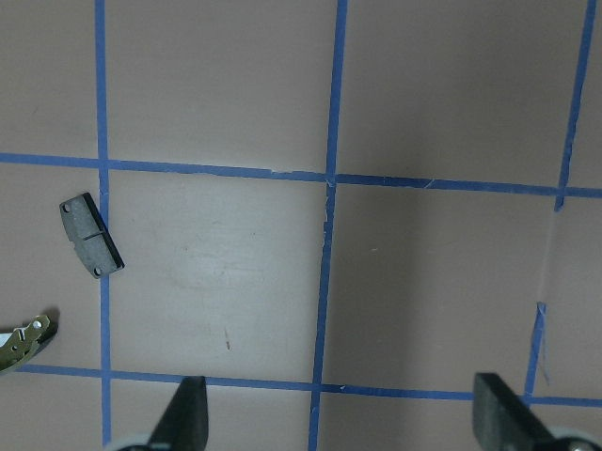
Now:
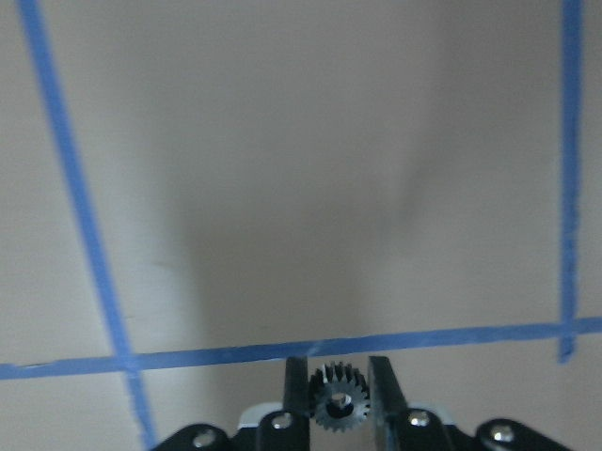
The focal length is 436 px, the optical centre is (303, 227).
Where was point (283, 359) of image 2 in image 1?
[413, 187]
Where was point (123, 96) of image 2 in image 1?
[366, 36]
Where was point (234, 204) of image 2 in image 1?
[406, 98]
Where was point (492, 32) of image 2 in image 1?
[543, 33]
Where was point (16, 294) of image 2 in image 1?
[284, 130]
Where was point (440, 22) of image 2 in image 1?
[520, 25]
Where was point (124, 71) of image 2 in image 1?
[369, 25]
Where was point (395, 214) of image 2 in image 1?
[484, 116]
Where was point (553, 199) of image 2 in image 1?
[562, 120]
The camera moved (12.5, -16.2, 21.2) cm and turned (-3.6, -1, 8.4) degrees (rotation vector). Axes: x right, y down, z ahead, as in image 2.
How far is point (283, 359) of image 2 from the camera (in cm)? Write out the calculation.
In image 1: (413, 187)
Lens distortion: small
Corrected for the turn = (413, 187) rotated by (3.6, 1, -8.4) degrees = (413, 143)
Shift in y = 143 - 359 = -216 px
Pixels from centre = 143 - 227 = -84 px
Depth = (focal length × move down - pixels from centre × move ahead) / shift = (436 × (-16.2) - (-84) × 21.2) / (-216) = (-7063.2 - (-1780.8)) / (-216) = -5282.4 / (-216) = 24.5 cm
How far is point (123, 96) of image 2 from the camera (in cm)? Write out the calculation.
In image 1: (366, 36)
Lens distortion: small
Corrected for the turn = (366, 36) rotated by (3.6, 1, -8.4) degrees = (344, -6)
Shift in x = 344 - 123 = 221 px
Pixels from centre = 344 - 303 = 41 px
Depth = (focal length × move right - pixels from centre × move ahead) / shift = (436 × 12.5 - 41 × 21.2) / 221 = (5450 - 869.2) / 221 = 4580.8 / 221 = 20.7 cm
